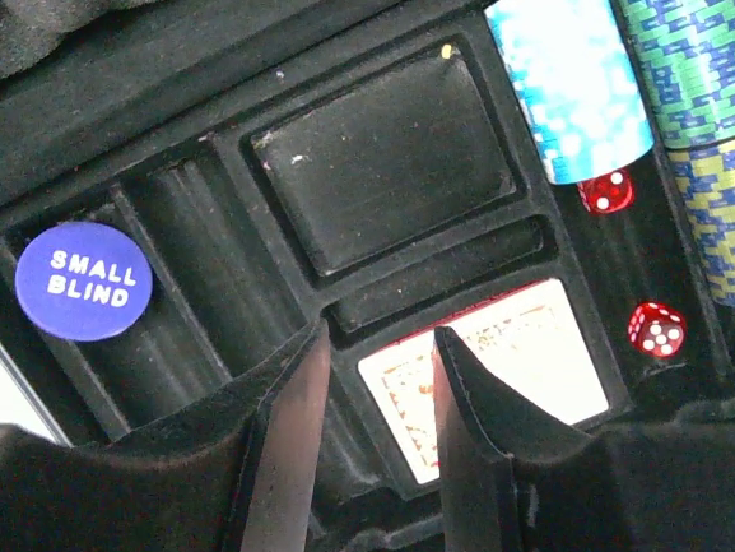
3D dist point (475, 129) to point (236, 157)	0.095 meters
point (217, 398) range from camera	0.094 meters
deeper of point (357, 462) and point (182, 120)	Point (357, 462)
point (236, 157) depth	0.211 meters
